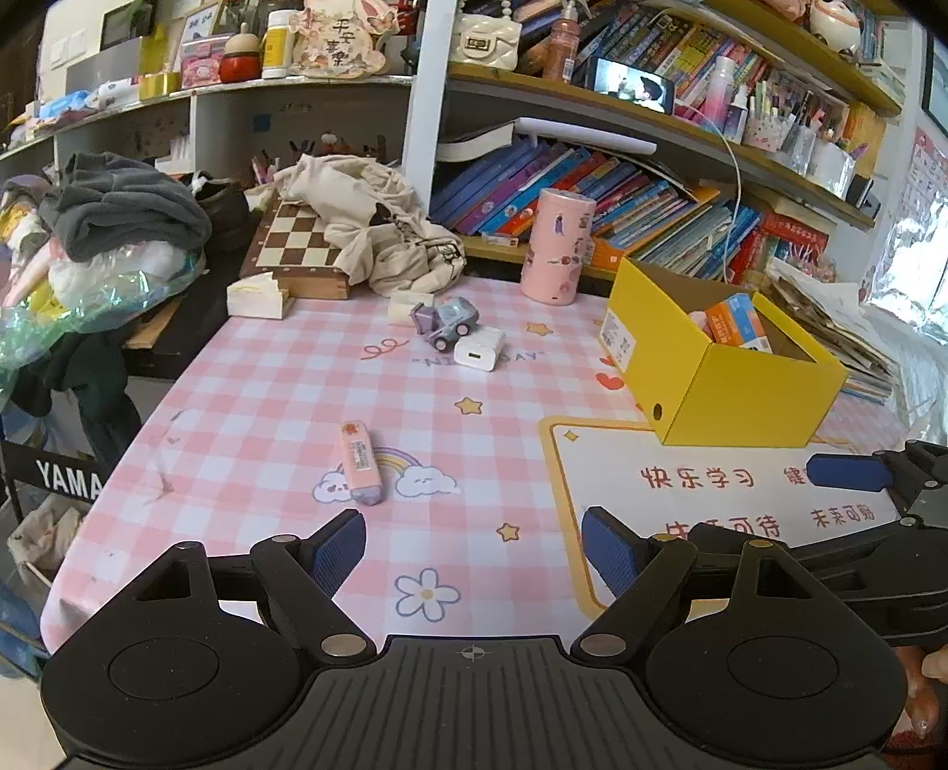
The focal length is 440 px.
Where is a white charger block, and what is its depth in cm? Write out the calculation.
Location: (480, 350)
Edges: (458, 341), (500, 353)
Size in pixels = √((500 − 458)² + (353 − 341)²) = 44 px
Real size ≈ 4.6 cm
Depth = focal length × real size ÷ size in pixels = 440 × 4.6 ÷ 44 = 46.0 cm
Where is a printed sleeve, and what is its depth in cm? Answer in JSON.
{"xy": [362, 462], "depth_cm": 31.6}
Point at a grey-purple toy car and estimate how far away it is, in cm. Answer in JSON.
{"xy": [451, 317], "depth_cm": 46.2}
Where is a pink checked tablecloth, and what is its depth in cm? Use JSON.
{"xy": [267, 403], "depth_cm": 37.6}
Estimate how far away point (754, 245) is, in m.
0.736
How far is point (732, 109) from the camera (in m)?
0.533
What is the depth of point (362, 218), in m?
0.526
